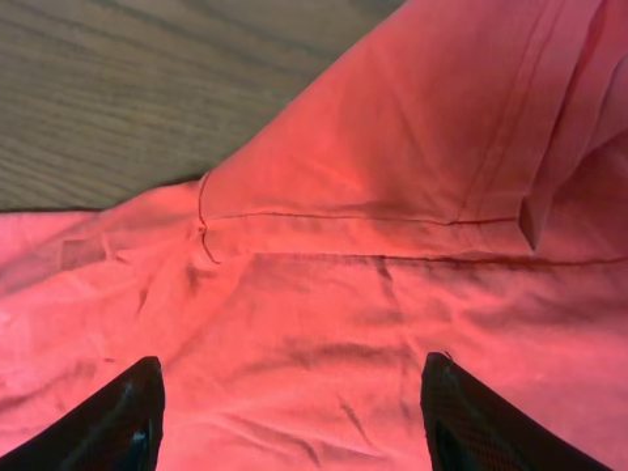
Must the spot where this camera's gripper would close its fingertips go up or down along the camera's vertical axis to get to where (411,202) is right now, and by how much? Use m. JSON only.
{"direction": "up", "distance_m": 0.048}

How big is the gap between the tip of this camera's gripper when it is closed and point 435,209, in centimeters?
9.9

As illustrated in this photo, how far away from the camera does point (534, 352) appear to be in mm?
167

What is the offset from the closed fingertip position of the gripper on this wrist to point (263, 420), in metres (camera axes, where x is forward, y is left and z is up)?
(0.101, 0.018, -0.051)

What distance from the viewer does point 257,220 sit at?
0.601 feet

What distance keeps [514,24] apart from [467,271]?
9.7 centimetres

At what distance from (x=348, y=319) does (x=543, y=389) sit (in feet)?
0.257

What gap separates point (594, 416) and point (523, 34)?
144mm

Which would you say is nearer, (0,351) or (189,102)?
(189,102)

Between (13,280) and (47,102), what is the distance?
10.1 cm

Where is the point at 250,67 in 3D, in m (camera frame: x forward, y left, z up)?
(0.200, 0.030, 0.080)

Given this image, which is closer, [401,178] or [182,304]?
[401,178]

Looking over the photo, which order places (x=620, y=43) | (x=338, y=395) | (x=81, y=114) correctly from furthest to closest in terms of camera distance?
1. (x=81, y=114)
2. (x=338, y=395)
3. (x=620, y=43)

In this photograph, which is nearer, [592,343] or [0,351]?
[592,343]

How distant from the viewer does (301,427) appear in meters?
0.192

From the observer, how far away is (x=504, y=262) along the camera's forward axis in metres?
0.173

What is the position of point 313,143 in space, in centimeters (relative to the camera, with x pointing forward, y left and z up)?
(18.2, 0.1, 3.9)

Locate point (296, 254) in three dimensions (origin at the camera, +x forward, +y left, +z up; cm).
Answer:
(19.0, 0.8, -0.8)

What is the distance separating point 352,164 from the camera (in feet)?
0.584

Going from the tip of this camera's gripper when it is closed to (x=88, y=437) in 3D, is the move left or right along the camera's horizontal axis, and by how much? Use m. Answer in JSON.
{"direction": "left", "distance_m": 0.027}

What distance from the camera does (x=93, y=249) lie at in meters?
0.214

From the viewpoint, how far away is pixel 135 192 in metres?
0.214

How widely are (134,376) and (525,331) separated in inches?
5.77

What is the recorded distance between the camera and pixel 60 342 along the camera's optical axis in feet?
0.720

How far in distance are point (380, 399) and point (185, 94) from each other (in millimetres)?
170

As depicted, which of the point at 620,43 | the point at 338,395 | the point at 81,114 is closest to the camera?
the point at 620,43

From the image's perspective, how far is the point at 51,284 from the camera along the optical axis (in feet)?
0.726
